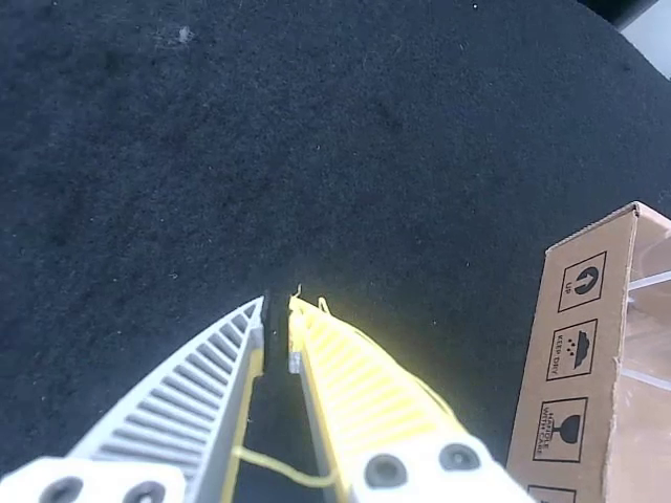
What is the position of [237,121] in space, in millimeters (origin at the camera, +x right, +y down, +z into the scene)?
(-39, -57, 217)

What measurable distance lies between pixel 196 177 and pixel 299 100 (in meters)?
0.068

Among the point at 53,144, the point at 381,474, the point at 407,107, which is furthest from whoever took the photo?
the point at 407,107

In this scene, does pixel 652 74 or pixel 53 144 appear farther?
pixel 652 74

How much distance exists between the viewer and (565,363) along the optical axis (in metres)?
0.191

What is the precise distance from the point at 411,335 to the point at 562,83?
0.208 m

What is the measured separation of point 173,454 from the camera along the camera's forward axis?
84 mm

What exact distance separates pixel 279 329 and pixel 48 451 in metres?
0.084

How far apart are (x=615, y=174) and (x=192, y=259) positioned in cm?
25.3

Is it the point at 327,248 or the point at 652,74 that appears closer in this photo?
the point at 327,248

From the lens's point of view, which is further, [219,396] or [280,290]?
[280,290]

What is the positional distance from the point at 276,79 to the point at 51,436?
17.6cm

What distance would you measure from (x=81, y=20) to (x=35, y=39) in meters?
0.022

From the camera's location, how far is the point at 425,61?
271mm

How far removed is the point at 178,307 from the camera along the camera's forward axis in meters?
0.177

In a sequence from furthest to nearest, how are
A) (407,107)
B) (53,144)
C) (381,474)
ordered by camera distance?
(407,107), (53,144), (381,474)

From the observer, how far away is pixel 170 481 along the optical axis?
0.229 ft

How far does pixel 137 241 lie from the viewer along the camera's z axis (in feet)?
0.597

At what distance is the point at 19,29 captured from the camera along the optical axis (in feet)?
0.660

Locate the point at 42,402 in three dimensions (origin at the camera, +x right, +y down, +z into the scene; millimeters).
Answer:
(-90, 50, 153)

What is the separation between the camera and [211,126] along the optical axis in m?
0.211

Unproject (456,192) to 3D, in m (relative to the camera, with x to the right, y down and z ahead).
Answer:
(0.067, -0.027, 0.241)

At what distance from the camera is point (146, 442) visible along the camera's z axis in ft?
0.281
